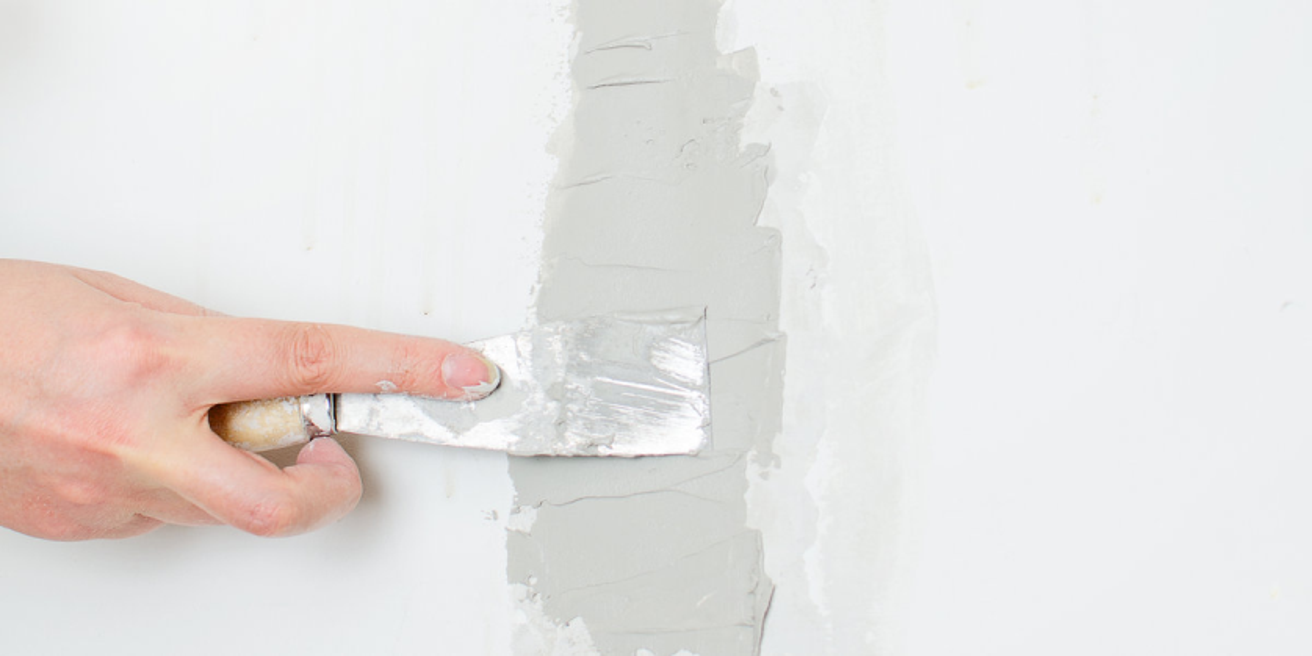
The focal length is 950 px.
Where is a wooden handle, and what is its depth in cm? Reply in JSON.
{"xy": [260, 423], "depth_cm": 25.1}
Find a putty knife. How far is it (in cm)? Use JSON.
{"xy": [534, 398], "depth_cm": 26.1}
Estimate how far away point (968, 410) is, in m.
0.260
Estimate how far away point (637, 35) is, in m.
0.273
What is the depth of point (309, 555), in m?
0.290
